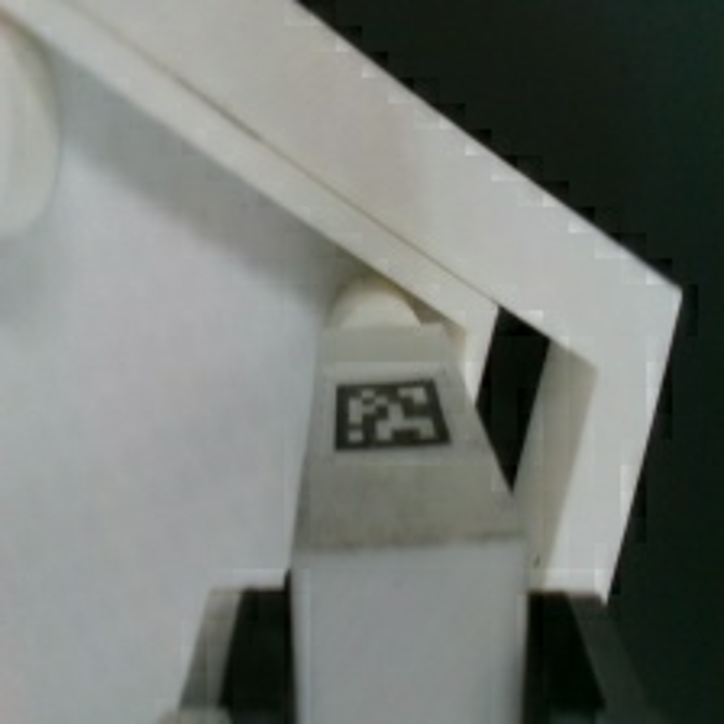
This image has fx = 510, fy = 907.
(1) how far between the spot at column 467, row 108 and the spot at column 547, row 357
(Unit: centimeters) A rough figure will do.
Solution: about 5 centimeters
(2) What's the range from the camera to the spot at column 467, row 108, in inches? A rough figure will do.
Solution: about 6 inches
